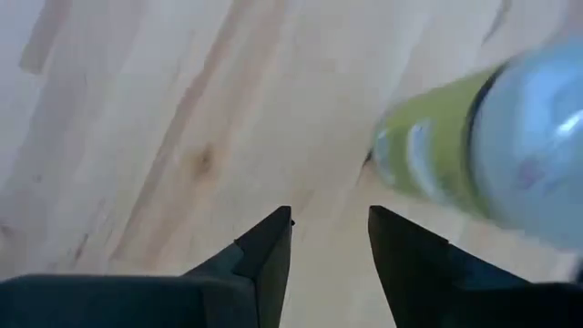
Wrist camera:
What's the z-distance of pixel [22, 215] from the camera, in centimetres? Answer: 21.8cm
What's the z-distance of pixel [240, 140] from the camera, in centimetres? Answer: 24.0cm
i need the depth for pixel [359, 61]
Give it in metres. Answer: 0.252m
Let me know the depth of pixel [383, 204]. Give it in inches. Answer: 10.2in
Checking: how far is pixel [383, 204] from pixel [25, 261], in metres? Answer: 0.286m
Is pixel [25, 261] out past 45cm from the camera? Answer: No
